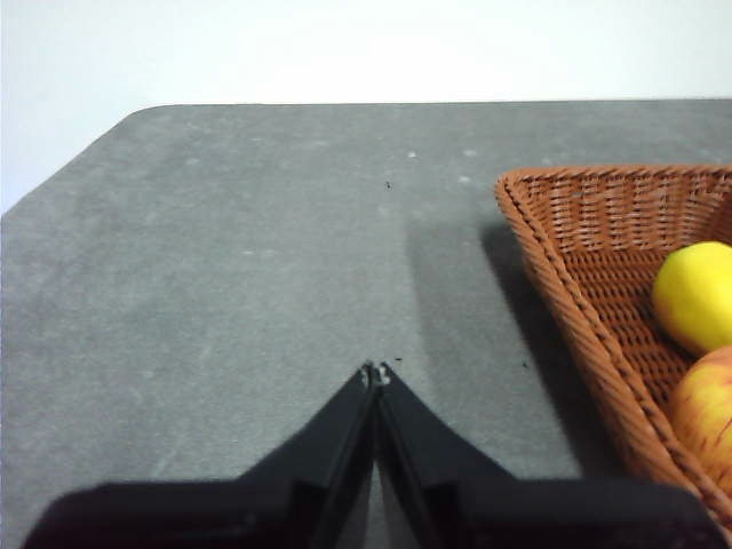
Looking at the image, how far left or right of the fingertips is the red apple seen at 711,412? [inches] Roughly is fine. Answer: Right by 5 inches.
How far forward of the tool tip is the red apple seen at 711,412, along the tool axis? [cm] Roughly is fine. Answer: 4 centimeters.
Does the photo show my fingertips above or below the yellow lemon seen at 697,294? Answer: Below.
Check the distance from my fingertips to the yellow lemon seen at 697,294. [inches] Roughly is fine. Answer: 8 inches.
